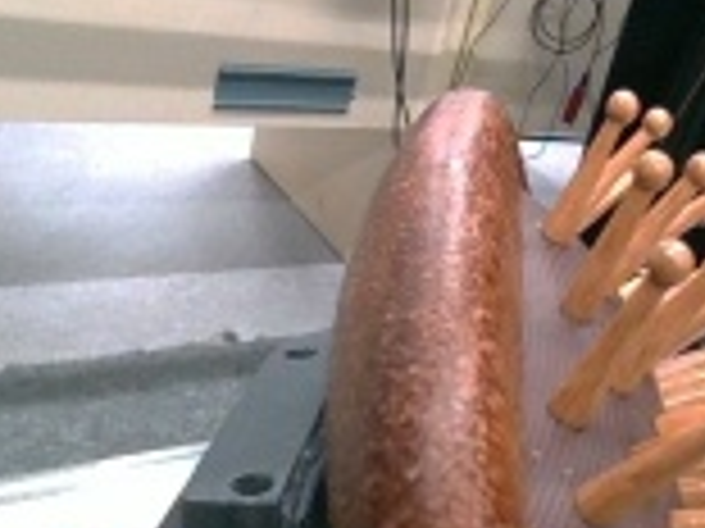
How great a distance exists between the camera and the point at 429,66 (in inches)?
59.81

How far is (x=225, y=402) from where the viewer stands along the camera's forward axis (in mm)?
1397

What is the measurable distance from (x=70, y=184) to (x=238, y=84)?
0.56 m

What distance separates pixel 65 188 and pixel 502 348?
1.83m

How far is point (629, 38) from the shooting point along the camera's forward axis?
1311 mm

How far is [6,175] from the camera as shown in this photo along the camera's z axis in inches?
72.23

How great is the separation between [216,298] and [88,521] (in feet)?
4.16

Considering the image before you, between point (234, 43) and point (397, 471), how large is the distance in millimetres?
1351

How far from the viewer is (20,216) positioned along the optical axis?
1.72 m

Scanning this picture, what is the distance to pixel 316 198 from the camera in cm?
187.6

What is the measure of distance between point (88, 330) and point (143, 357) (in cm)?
9.6

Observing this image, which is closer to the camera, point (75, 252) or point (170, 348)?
point (170, 348)

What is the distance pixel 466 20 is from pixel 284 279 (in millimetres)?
527

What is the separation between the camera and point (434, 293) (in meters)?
0.08

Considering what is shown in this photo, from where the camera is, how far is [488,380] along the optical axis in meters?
0.08

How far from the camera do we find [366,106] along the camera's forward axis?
152.1 cm

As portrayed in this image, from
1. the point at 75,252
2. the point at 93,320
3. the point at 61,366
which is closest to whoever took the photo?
the point at 61,366

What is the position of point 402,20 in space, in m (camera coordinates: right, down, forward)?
(0.078, -0.347, 1.455)

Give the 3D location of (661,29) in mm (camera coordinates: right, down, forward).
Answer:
(415, -313, 1300)

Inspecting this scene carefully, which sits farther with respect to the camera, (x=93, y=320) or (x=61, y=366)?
(x=93, y=320)

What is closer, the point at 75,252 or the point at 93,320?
the point at 93,320

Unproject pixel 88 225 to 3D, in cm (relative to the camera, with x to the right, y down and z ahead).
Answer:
(-43.0, -6.0, 173.8)

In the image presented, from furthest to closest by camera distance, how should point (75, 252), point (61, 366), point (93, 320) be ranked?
point (75, 252), point (93, 320), point (61, 366)
